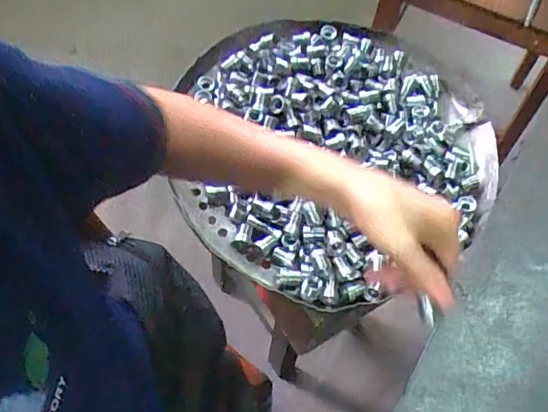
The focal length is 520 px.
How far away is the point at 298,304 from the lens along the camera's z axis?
1.718 ft

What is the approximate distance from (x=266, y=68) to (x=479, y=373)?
0.41 metres

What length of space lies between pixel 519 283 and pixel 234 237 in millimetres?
290

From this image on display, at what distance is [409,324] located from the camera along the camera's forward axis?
39.19 inches

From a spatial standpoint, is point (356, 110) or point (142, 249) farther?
point (356, 110)

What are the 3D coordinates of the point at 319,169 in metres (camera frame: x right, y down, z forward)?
(0.033, -0.026, 0.379)

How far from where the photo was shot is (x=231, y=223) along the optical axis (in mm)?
569

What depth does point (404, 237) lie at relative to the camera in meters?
0.36

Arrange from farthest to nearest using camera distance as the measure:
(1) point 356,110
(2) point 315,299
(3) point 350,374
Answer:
(3) point 350,374, (1) point 356,110, (2) point 315,299

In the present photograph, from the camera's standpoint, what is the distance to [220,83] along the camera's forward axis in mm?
626

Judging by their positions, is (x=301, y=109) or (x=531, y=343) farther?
(x=301, y=109)

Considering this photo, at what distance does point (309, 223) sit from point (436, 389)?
0.649 feet

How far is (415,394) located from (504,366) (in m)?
0.09

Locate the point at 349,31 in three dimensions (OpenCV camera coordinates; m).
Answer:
(0.099, -0.227, 0.681)

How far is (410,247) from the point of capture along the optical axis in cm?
36.1

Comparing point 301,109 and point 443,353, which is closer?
point 443,353

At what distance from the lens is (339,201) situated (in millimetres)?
373

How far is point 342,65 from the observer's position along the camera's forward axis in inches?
24.75

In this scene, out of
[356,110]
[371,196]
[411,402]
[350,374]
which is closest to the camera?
[371,196]

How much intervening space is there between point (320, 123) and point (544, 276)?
0.916 ft

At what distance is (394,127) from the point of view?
0.61 m

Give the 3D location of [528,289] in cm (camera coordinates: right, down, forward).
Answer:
(24.6, 8.1, 50.3)

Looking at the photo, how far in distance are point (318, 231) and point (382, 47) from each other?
0.902 feet
